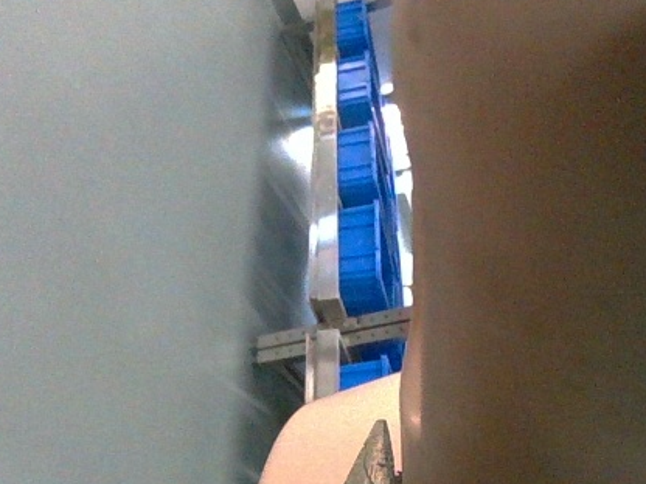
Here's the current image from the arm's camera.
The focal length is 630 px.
Query: Can you measure the surface at column 642, row 359 to the surface at column 519, row 346, in centimeters? Round it. Spell it out.
Result: one centimetre
Query: Can you tell how far the surface at column 642, row 359 is from the camera, in centimeters? Round it. Spell it out.
Result: five centimetres
Query: From this vantage point, how far off is the surface at column 623, row 472, in centimeters? Round it. Spell it out.
Result: five centimetres
Query: From this vantage point, how far off is the surface at column 500, row 238, in centimeters? Round it. Spell it out.
Result: five centimetres
